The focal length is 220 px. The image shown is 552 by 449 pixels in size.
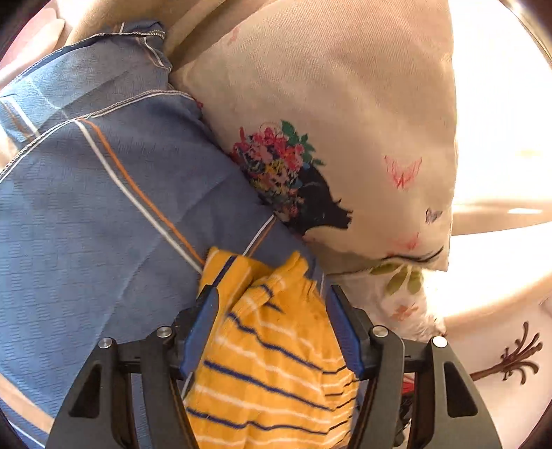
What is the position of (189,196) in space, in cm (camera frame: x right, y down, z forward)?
(-8.0, -2.6, 18.7)

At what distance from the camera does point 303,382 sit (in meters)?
0.187

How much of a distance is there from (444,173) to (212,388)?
0.266 meters

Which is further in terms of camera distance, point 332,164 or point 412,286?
point 412,286

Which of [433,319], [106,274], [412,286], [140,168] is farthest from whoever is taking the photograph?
[433,319]

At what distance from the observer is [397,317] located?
1.412ft

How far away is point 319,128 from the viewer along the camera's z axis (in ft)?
0.511

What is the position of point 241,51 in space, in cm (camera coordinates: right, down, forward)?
(-2.9, -14.8, 13.8)

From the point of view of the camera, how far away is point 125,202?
0.449 feet

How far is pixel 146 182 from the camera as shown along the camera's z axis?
0.504ft

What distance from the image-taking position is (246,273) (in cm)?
18.8

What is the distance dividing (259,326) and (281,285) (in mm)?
43

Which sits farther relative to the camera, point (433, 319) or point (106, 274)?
point (433, 319)

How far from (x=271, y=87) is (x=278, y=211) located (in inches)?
6.39

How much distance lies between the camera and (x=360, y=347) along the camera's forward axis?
6.5cm

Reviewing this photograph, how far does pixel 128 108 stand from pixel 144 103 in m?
0.018

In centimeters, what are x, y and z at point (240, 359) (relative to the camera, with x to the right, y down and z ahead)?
(-2.7, 10.5, 14.2)

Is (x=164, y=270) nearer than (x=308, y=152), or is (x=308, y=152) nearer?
(x=164, y=270)

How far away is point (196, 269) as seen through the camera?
0.182 m

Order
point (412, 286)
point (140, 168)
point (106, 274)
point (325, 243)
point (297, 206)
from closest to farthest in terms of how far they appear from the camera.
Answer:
point (106, 274), point (140, 168), point (297, 206), point (325, 243), point (412, 286)

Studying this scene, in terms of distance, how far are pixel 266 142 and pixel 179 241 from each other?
0.120 metres

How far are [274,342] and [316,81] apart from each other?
0.224m

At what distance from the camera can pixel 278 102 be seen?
154 millimetres
